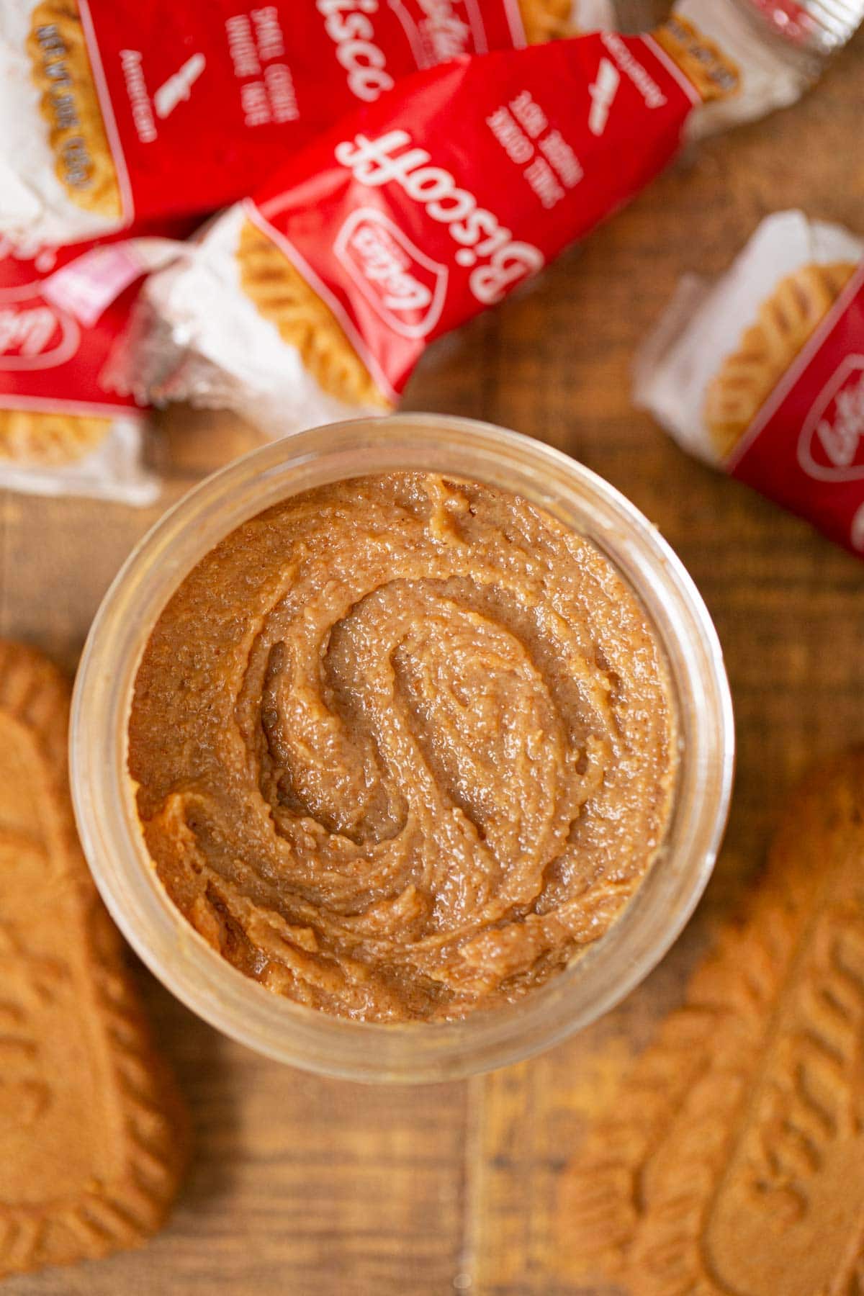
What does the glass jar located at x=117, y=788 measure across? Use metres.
0.088 m
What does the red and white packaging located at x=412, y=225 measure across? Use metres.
0.032 m
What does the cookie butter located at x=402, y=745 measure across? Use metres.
0.073 m
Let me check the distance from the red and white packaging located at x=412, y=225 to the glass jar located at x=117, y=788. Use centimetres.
8.8 cm
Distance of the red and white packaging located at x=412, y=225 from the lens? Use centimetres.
25.1 cm
